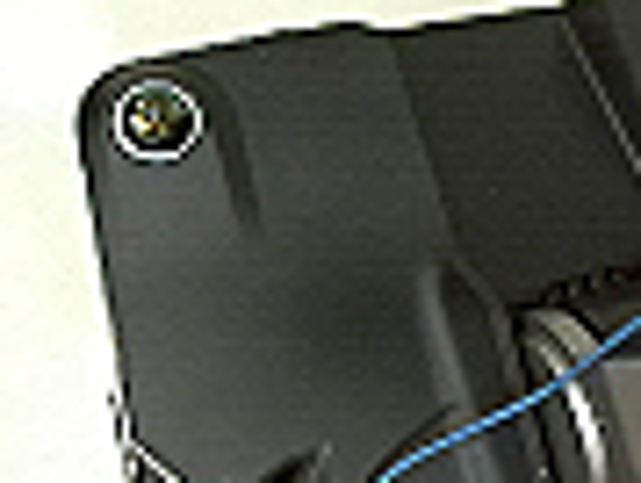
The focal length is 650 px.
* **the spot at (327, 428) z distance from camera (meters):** 0.40
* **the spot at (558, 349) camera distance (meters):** 0.35
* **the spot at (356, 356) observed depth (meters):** 0.41
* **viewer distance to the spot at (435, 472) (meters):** 0.39
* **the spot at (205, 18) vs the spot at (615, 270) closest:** spot at (615, 270)
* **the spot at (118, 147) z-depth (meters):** 0.44
